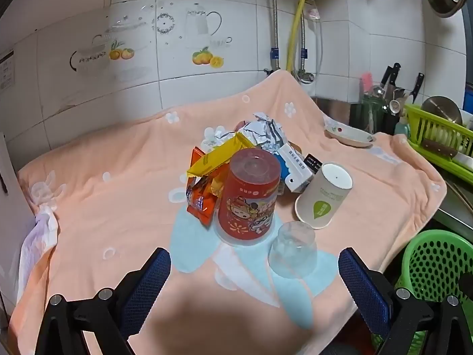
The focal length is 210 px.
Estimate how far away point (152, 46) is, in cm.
37.9
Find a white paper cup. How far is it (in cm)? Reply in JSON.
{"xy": [324, 194], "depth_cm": 26.4}
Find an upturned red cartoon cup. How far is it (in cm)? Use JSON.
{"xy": [250, 196], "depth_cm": 21.4}
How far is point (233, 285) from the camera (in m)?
0.228
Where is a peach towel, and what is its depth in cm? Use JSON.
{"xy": [119, 189], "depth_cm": 40.1}
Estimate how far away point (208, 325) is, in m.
0.180
